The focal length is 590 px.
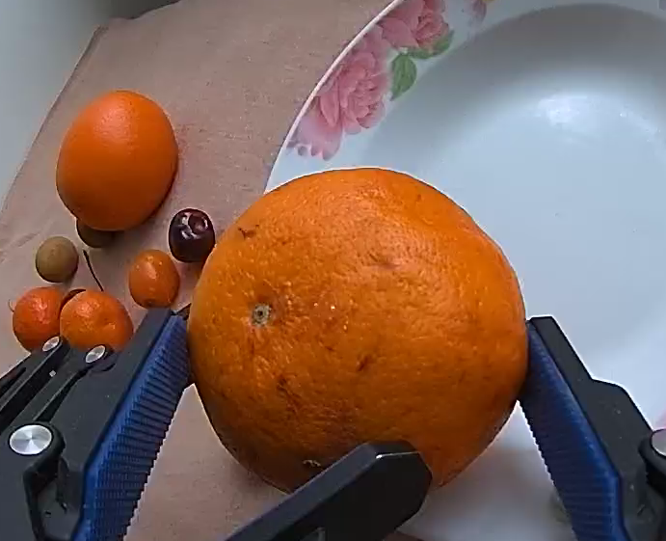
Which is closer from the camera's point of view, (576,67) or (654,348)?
(654,348)

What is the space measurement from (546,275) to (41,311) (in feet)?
0.894

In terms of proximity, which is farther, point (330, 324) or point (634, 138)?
point (634, 138)

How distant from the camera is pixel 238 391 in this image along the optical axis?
0.108 metres

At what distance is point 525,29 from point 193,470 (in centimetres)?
20.2

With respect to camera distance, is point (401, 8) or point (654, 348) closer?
point (654, 348)

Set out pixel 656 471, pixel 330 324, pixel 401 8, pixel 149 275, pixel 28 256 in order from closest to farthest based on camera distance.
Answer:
pixel 656 471 < pixel 330 324 < pixel 401 8 < pixel 149 275 < pixel 28 256

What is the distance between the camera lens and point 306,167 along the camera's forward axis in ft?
0.661

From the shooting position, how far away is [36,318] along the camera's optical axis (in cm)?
30.8

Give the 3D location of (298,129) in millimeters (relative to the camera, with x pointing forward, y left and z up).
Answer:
(203, 12, 49)

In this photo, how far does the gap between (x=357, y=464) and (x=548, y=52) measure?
0.142 meters

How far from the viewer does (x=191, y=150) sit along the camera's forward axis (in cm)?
31.0

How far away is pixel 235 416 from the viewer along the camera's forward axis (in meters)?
0.110

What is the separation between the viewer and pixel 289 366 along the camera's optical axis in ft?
0.336

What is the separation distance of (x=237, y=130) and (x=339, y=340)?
0.691ft

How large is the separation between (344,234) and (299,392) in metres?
0.029

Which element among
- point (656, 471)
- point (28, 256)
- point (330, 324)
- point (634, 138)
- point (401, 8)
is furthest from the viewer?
point (28, 256)

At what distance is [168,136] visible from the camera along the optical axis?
0.304 metres

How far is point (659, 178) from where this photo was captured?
14.2 centimetres

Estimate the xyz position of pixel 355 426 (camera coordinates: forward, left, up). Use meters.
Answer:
(0.100, -0.004, -0.027)

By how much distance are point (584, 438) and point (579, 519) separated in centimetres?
1.3

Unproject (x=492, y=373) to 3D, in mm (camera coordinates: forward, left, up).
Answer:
(102, -28, -19)

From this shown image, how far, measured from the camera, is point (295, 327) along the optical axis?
10.3cm
